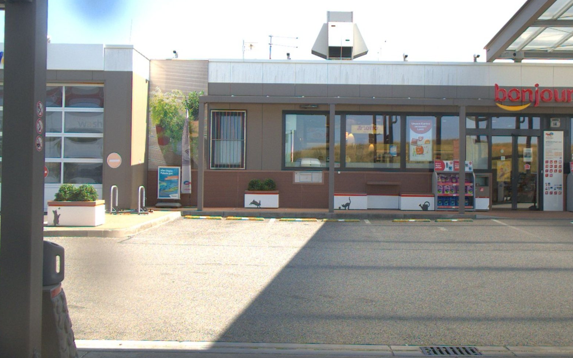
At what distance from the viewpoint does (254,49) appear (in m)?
20.1

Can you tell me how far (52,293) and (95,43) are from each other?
1365 centimetres

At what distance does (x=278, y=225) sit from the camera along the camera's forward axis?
47.6ft

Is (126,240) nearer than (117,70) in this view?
Yes

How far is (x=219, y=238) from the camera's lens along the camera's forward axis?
11.8m

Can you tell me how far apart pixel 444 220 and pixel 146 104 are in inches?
369

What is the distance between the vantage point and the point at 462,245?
37.2 ft

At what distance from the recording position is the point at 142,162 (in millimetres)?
17793

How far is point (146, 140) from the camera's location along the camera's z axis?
18.2 m

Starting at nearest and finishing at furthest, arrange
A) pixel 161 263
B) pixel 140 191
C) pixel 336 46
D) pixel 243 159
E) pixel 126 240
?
pixel 161 263
pixel 126 240
pixel 140 191
pixel 243 159
pixel 336 46

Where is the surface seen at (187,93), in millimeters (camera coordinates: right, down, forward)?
(-3050, -2507, 18331)

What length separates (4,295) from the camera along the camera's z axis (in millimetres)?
3855

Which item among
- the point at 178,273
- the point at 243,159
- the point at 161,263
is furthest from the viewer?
the point at 243,159

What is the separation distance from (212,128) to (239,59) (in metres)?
2.19

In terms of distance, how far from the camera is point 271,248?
1069cm

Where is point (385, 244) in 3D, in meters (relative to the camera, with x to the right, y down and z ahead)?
(1.89, 1.19, 11.39)

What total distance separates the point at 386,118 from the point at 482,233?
9833mm

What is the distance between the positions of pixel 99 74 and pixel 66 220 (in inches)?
223

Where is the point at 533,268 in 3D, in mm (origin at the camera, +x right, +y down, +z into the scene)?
(3710, 1284, 8803)

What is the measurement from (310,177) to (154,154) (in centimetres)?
481

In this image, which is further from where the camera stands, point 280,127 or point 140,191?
point 280,127

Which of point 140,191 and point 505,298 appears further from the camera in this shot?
point 140,191

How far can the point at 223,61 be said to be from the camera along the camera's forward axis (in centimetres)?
1829
